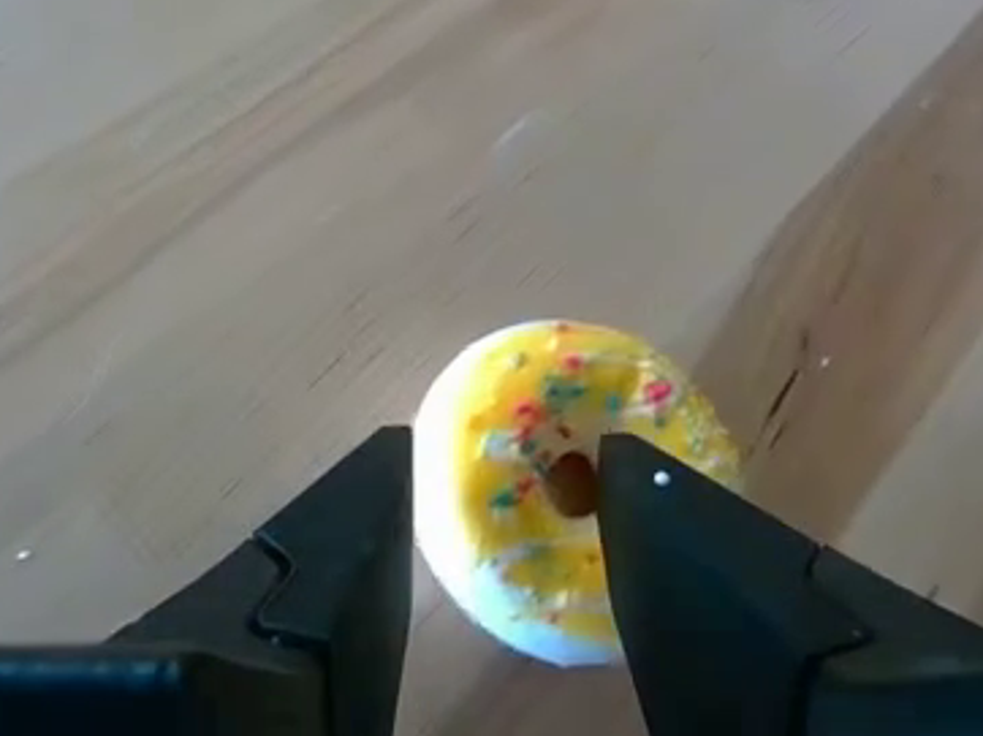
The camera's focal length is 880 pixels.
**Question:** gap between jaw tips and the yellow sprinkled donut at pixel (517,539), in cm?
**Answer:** 0.9 cm

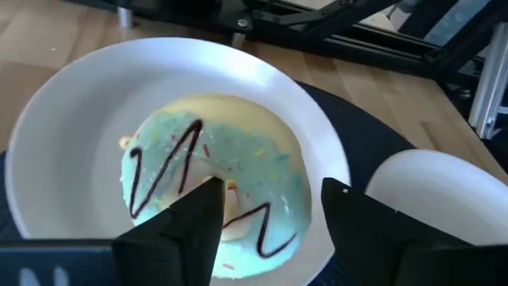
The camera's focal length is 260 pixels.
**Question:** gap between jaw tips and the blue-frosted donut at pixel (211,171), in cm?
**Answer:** 3.0 cm

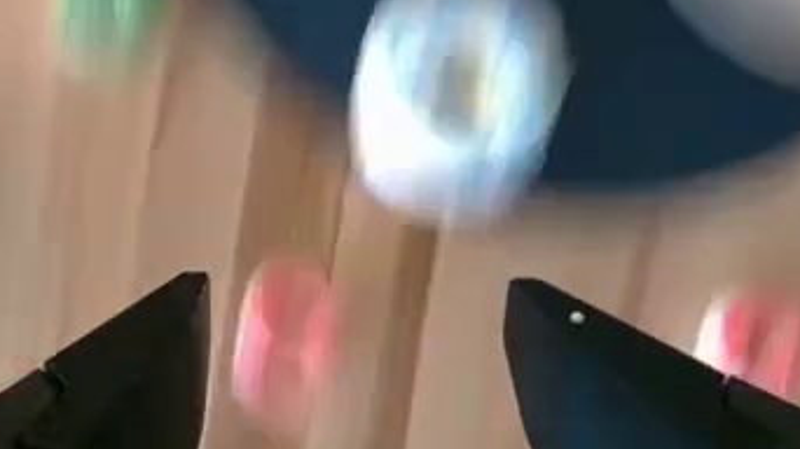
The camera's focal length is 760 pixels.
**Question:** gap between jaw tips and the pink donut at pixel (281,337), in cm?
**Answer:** 23.4 cm

